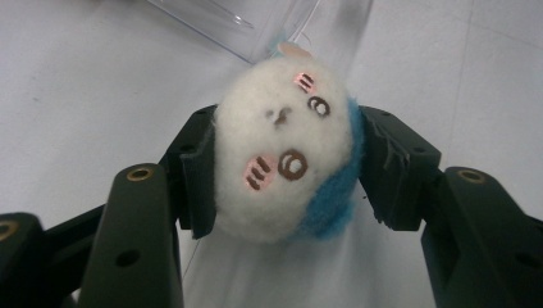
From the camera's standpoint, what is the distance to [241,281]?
4.13 inches

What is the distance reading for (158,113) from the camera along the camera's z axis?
0.403ft

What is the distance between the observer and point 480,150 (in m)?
0.132

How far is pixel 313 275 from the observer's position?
4.24 inches

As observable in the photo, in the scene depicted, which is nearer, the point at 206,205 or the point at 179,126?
the point at 206,205

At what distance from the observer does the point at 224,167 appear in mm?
78

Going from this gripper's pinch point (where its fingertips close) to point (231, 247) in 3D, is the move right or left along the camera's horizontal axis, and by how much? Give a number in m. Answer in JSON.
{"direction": "left", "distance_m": 0.021}

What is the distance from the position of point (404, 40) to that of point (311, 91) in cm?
10.0

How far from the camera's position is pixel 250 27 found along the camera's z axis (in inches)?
5.59

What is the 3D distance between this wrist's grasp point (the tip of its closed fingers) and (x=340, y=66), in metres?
0.058

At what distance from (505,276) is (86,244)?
0.281 feet

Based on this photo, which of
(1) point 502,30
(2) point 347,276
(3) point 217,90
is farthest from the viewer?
(1) point 502,30

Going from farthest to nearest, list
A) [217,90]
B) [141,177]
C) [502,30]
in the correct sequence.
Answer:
[502,30]
[217,90]
[141,177]

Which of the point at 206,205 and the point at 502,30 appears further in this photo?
the point at 502,30

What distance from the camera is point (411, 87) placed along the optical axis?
0.456 feet

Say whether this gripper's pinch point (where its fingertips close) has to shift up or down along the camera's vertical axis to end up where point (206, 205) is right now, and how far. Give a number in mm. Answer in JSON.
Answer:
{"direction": "down", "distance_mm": 19}

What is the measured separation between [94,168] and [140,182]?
6.0 cm

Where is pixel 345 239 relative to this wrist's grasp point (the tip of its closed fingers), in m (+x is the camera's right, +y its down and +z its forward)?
(0.025, 0.039, 0.005)

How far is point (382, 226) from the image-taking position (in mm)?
116

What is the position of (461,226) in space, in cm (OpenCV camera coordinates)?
(4.1, 1.6, 6.0)

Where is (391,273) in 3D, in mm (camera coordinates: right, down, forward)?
(48, 48, 110)

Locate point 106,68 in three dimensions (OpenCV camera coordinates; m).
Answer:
(-0.076, -0.040, 0.128)

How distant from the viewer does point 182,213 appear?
7.9 cm

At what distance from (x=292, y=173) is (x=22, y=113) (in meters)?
0.122

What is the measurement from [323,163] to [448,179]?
0.104 feet
